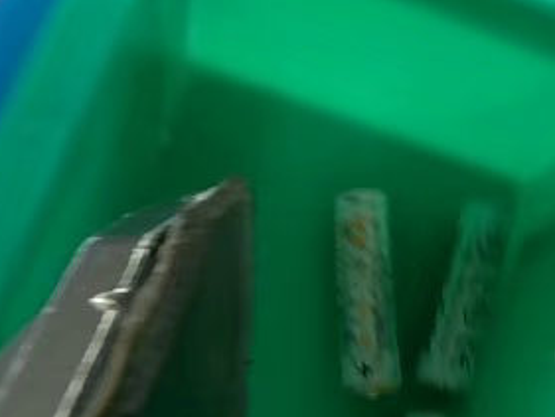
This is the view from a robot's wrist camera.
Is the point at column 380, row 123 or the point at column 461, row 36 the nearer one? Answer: the point at column 461, row 36
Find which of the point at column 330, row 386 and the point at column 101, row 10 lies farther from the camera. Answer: the point at column 330, row 386
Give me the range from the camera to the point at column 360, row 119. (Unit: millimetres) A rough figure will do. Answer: about 196 millimeters
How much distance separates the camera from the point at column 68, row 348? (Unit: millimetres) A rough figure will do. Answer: about 65 millimeters
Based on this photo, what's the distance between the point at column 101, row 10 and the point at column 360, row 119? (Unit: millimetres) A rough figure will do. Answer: about 87 millimeters
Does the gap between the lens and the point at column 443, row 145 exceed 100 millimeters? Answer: yep
